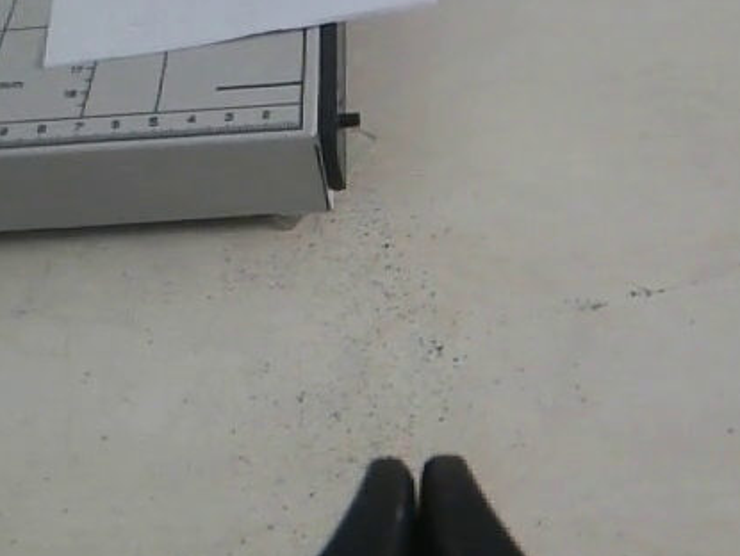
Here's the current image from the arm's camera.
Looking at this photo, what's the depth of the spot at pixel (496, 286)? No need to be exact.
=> around 24 cm
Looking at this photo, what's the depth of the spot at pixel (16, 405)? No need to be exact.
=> around 24 cm
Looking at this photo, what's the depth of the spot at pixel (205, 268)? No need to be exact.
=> around 26 cm
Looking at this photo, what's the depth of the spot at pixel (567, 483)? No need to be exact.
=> around 21 cm
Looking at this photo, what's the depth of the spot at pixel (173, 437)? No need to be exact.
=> around 23 cm
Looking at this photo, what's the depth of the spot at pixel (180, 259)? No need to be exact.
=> around 26 cm
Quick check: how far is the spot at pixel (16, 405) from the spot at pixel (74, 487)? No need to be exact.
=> around 3 cm
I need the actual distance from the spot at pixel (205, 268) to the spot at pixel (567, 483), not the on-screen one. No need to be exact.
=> around 12 cm
